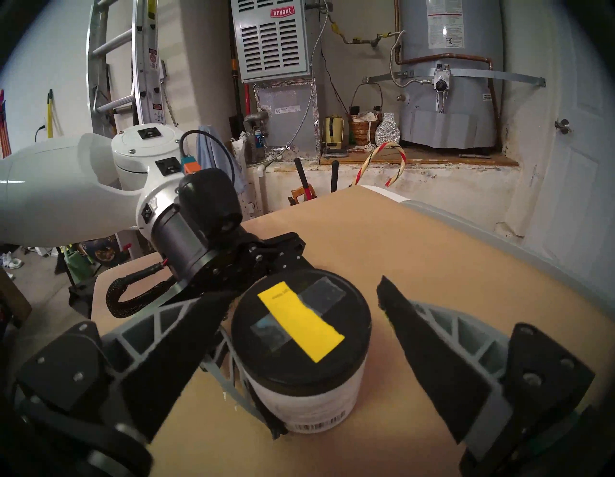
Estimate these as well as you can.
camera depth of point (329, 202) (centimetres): 41.2
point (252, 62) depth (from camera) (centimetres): 107.8
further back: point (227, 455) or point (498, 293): point (498, 293)
